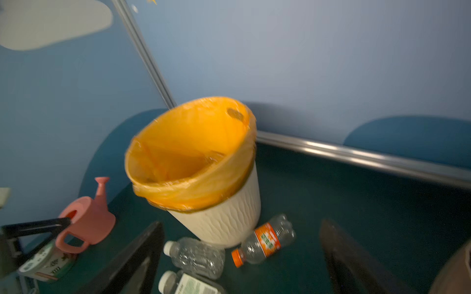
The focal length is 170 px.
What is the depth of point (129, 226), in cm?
55.8
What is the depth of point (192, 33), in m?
0.542
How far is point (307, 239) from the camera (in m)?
0.415
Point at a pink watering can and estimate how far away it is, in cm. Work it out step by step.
Position in the image: (92, 219)
Edges: (72, 202), (106, 235)
Size in the image = √((106 - 72)² + (235 - 202)²) = 47 px
Physical size ≈ 14.5 cm
Depth = focal length × physical size / size in the image = 170 × 14.5 / 47 = 52.4 cm
